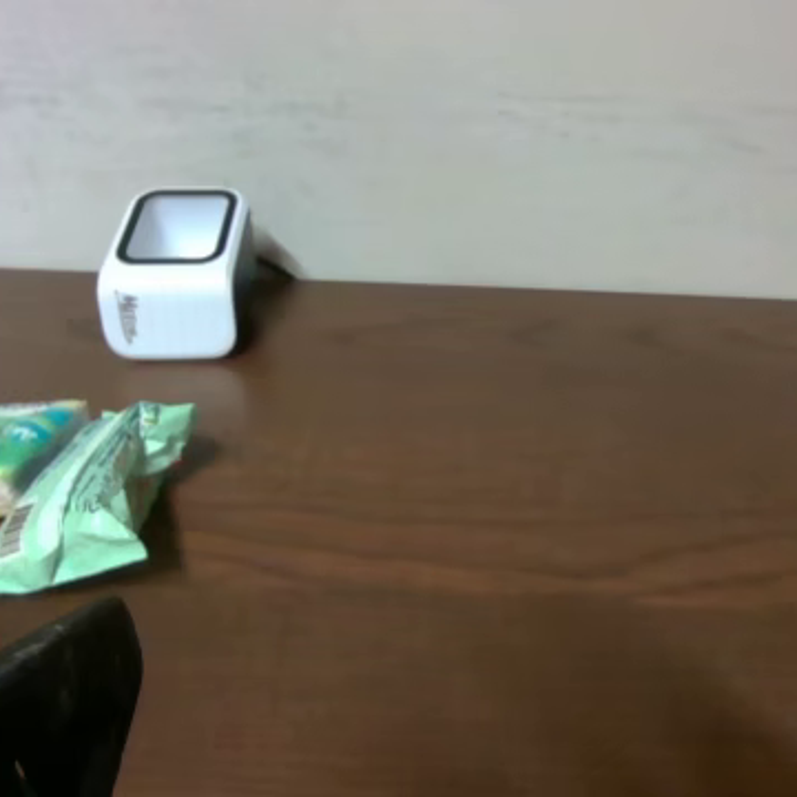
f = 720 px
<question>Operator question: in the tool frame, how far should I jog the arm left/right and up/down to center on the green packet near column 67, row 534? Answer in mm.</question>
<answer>left: 178 mm, down: 105 mm</answer>
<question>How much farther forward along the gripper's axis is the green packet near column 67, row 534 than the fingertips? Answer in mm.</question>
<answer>174 mm</answer>
